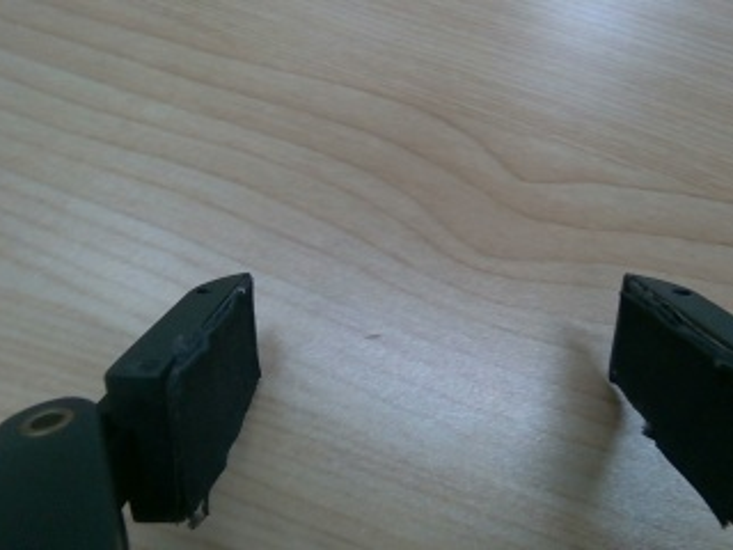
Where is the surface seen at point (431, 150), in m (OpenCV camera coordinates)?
(0.017, -0.033, 0.131)

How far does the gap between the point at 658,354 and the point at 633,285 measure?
0.013 meters

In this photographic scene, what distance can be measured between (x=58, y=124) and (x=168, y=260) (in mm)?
55

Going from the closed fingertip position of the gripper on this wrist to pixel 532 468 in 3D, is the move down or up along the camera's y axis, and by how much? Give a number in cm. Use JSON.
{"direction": "down", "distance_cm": 3.0}

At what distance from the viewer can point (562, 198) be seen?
0.124 metres

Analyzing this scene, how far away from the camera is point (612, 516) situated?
9.3 centimetres

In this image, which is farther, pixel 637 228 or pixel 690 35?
pixel 690 35

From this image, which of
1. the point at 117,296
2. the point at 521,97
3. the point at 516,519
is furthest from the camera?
the point at 521,97

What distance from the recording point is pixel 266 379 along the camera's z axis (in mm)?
105

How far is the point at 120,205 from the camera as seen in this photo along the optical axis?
124mm

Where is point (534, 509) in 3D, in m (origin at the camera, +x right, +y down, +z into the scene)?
(0.033, 0.045, 0.094)

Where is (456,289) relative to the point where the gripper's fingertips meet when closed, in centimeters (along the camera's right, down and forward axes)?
(0.7, -0.5, 0.2)

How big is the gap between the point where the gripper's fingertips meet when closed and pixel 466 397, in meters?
0.020

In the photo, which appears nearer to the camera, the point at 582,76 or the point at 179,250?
the point at 179,250

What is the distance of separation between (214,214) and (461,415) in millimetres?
75

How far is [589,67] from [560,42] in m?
0.013

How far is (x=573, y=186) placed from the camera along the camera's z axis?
0.413 ft

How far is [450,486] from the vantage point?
3.79 inches

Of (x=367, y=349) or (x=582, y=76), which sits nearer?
(x=367, y=349)

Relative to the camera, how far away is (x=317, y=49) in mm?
147

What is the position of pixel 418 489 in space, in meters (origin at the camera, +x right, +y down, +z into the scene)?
(0.010, 0.042, 0.096)

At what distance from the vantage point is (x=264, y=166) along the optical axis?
129mm

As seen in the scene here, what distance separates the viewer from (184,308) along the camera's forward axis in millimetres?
79

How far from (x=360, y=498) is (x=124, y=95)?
0.122 meters

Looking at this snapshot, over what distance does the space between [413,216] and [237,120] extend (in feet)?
0.182

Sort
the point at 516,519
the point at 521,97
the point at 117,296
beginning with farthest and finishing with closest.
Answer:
1. the point at 521,97
2. the point at 117,296
3. the point at 516,519

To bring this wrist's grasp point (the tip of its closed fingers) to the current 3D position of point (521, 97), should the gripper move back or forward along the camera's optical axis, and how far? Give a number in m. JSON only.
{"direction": "forward", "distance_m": 0.027}
